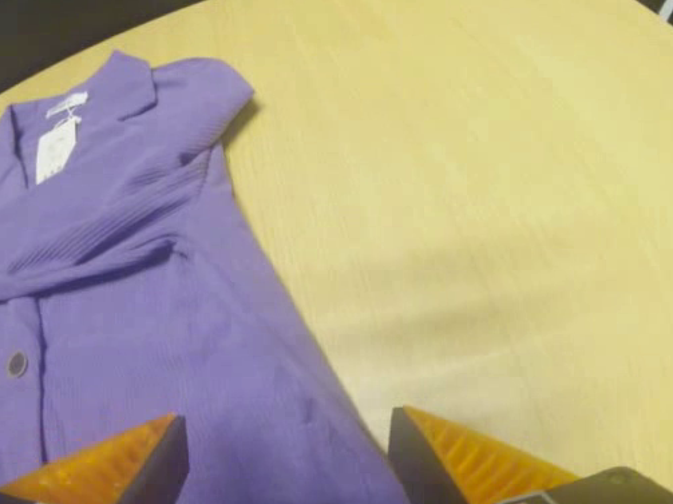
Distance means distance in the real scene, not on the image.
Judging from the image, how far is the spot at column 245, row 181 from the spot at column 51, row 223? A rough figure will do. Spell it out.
One hundred fifty-two millimetres
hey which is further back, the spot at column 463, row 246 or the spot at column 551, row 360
The spot at column 463, row 246
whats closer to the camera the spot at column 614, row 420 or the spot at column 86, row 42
The spot at column 614, row 420
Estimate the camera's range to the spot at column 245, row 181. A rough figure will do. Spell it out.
Two hundred ninety millimetres
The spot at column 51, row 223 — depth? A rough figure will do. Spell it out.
Two hundred sixty-seven millimetres
